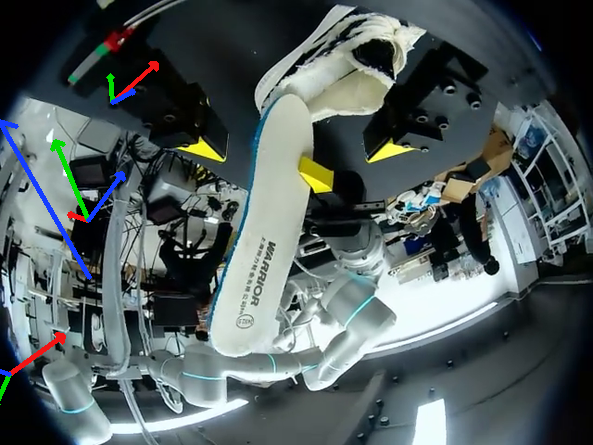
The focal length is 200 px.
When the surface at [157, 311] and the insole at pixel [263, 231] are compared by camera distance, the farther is the surface at [157, 311].
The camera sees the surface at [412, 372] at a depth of 2.773 m.
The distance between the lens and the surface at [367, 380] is 3.241 m.
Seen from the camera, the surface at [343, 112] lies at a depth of 0.182 m.
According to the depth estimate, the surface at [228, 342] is 0.118 m from the camera.
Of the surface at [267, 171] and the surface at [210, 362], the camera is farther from the surface at [210, 362].
